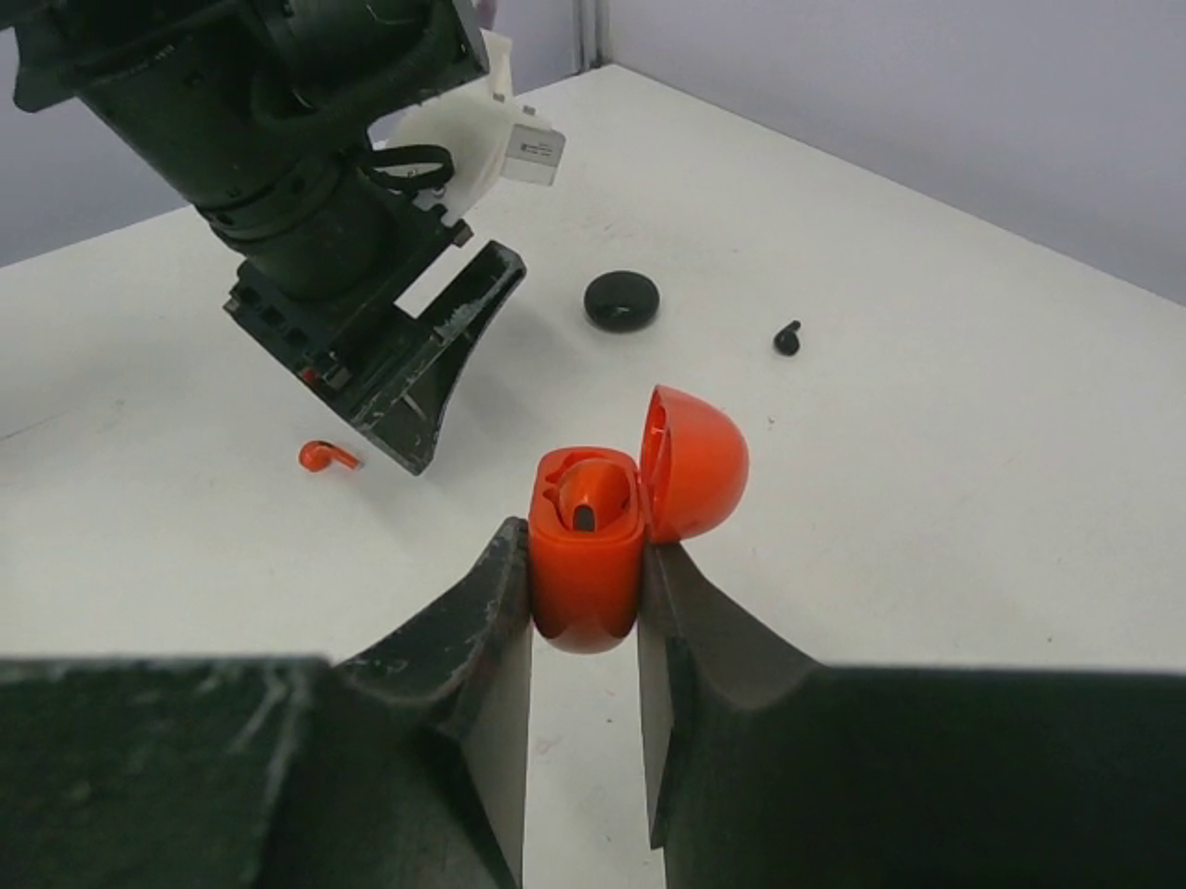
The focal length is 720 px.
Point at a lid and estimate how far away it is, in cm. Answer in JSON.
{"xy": [693, 467], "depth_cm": 11.9}
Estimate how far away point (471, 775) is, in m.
0.065
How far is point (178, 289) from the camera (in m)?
0.514
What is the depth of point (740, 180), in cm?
60.4
